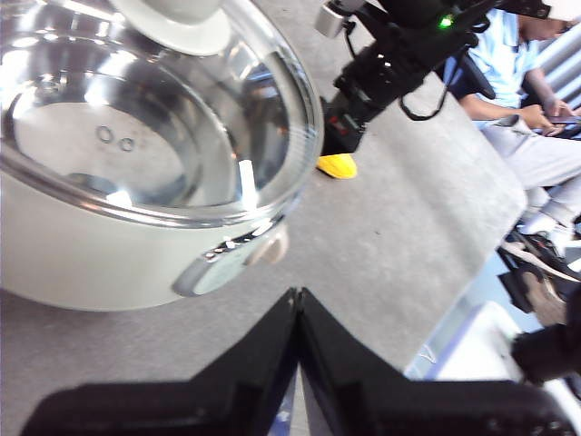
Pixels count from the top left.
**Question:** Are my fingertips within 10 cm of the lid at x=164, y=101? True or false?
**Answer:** False

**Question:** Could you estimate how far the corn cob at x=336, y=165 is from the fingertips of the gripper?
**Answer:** Around 37.8 cm

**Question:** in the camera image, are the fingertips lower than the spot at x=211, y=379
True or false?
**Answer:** False

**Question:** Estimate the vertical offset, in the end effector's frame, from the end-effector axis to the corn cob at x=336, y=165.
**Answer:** 4.1 cm down

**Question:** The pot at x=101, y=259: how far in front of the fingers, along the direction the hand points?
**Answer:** Around 7.8 cm

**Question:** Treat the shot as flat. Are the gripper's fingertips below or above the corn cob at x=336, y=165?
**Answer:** Below

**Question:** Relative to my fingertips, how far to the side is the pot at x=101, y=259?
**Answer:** 9.7 cm to the left

